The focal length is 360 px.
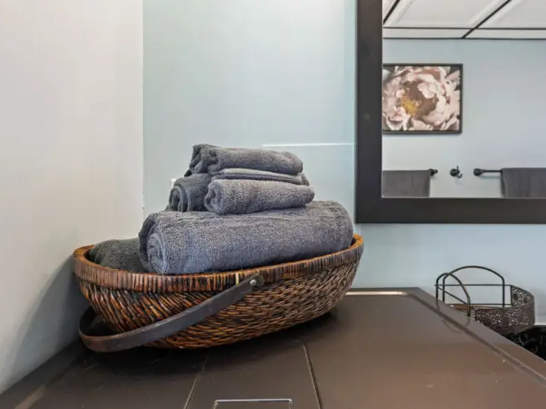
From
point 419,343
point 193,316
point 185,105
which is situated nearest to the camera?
point 193,316

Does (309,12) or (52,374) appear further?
(309,12)

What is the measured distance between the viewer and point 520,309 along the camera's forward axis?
79 centimetres

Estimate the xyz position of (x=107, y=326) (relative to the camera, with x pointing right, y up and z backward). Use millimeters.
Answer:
(-277, -205, -602)

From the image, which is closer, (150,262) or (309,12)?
(150,262)

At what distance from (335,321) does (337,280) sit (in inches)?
4.7

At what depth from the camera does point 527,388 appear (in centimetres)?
44

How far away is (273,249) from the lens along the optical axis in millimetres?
514

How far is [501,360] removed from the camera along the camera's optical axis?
1.68ft

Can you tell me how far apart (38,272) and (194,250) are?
247 millimetres

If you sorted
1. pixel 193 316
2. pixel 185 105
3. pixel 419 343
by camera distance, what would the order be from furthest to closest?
pixel 185 105 > pixel 419 343 > pixel 193 316

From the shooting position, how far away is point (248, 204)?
0.55 m

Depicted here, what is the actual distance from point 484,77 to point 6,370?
1.13 meters

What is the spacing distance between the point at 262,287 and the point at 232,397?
137 millimetres

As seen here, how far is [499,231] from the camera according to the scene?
92cm

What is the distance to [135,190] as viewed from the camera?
0.88 metres

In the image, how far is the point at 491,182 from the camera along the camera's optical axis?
2.99 feet

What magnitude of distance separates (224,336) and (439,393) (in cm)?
28

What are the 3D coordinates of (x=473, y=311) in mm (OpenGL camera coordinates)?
(444, -236, -797)

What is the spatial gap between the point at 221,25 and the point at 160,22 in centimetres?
15

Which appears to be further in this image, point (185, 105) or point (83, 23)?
point (185, 105)

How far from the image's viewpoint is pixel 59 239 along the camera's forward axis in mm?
569

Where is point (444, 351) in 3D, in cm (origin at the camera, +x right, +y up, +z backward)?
(26, -22, -54)
